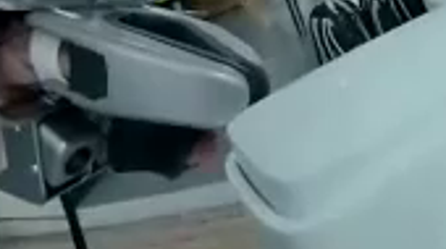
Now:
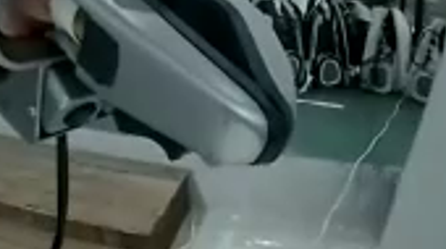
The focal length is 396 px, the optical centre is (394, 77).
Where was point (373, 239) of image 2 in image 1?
out of view
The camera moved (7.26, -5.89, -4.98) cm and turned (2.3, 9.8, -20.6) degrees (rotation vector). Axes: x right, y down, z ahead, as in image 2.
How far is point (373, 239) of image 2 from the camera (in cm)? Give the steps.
In image 1: out of view, so can't triangulate
Depth by eye ≈ 142.6 cm
